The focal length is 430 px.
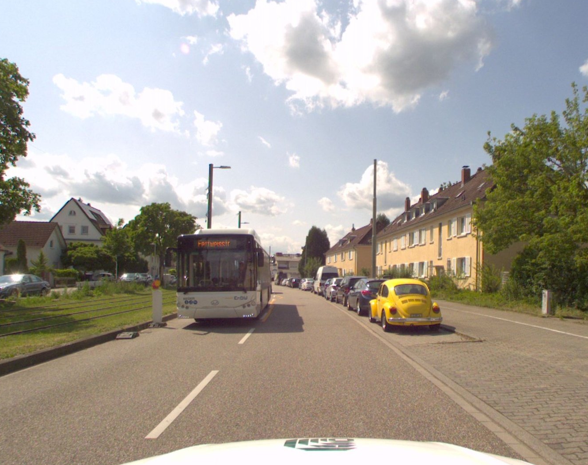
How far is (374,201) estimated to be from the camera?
33.6 meters

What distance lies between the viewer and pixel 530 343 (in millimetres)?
8752

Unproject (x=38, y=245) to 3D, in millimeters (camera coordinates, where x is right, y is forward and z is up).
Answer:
(-29580, 51533, -1652)

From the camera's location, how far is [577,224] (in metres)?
14.4

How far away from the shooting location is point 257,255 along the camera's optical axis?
48.7ft

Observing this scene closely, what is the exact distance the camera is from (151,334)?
12.2 metres

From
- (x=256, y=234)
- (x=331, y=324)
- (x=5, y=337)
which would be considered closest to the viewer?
(x=5, y=337)

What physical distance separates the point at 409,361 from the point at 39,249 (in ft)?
178

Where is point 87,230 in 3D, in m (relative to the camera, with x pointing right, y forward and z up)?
(-31.50, 67.81, 0.09)

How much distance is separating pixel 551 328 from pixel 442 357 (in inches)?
223

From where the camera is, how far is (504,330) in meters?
11.0

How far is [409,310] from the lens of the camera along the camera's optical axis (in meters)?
11.2

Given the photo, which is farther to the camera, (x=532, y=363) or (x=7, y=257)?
(x=7, y=257)

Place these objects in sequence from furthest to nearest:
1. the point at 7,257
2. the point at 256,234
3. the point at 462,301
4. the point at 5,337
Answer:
the point at 7,257, the point at 462,301, the point at 256,234, the point at 5,337

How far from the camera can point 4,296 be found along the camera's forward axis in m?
22.3

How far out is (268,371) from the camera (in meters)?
6.91

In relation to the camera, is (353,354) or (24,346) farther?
(24,346)

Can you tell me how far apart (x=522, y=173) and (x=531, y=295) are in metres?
5.75

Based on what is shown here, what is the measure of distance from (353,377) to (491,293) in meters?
17.5

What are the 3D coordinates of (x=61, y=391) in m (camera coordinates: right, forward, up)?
(-3.25, 5.99, -2.22)

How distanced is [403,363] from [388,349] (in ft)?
4.66

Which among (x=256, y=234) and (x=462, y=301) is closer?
(x=256, y=234)

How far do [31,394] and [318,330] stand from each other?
26.0 ft
